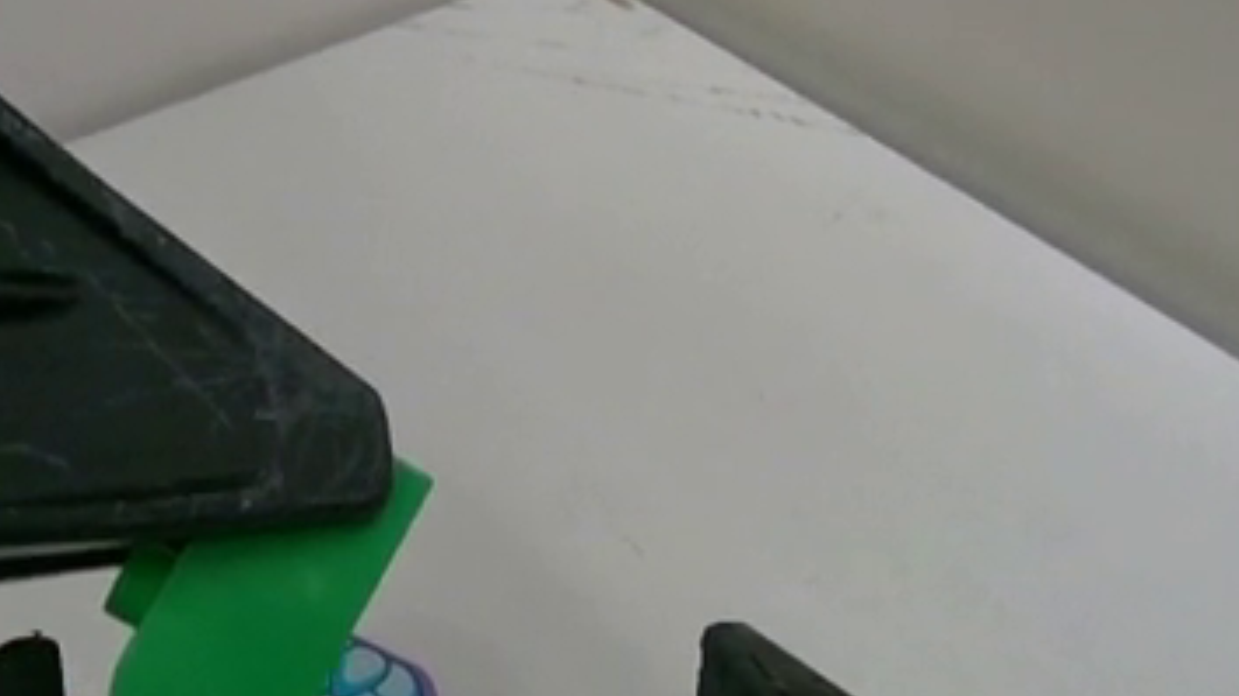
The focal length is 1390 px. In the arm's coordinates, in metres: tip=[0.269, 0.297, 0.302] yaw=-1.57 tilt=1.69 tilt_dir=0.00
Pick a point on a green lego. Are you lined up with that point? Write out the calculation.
Green lego: pixel (232, 669)
Spot straight below the gripper: (382, 660)
Gap right in the image ≈ -0.014 m
Gap up in the image ≈ -0.009 m
Image right, in the arm's axes = (cos(yaw), sin(yaw)) = (cos(-1.57), sin(-1.57)) = (0.001, -1.000)
Image up, in the arm's axes = (-sin(yaw), cos(yaw)) = (1.000, 0.001)
Move = gap right · image right + gap up · image up = -0.014 · (0.001, -1.000) + (-0.009) · (1.000, 0.001) = (-0.009, 0.014) m
New position = tip + move = (0.269, 0.297) + (-0.009, 0.014) = (0.260, 0.311) m
Length of the move = √((-0.009)² + 0.014²) = 0.017 m
Lined up (within 0.02 m)? 0.017 < 0.02, so yes
